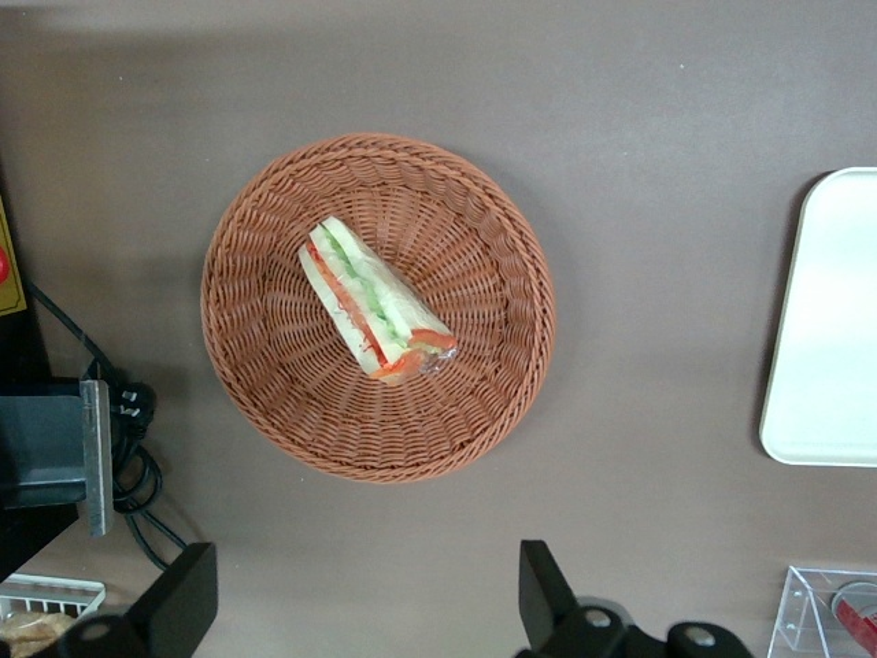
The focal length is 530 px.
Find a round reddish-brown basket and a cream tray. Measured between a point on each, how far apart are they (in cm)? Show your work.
Round reddish-brown basket: at (276, 398), depth ≈ 48.2 cm
Cream tray: at (829, 331), depth ≈ 46.4 cm
Gap across the image ≈ 49.5 cm
Depth gap = 48.2 - 46.4 = 1.8 cm
Straight-line distance = √(gap across the image² + depth gap²) = √(49.5² + 1.8²) = 49.5 cm
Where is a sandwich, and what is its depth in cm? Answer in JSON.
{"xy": [373, 306], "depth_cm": 38.1}
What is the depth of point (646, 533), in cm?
53.2
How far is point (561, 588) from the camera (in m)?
0.115
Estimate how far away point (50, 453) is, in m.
0.461
